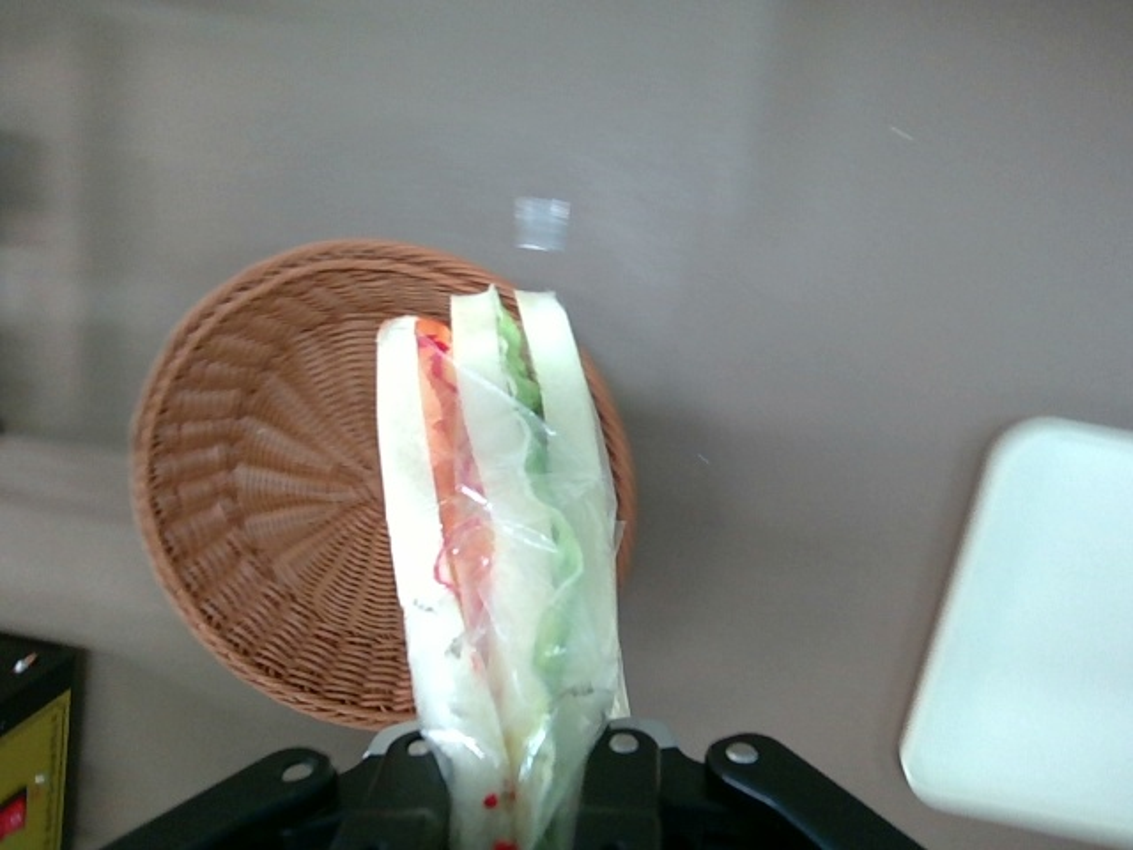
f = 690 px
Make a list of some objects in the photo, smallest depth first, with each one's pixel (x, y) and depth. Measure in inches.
- brown wicker basket: [259, 509], 17.7 in
- white plastic tray: [1022, 714], 18.0 in

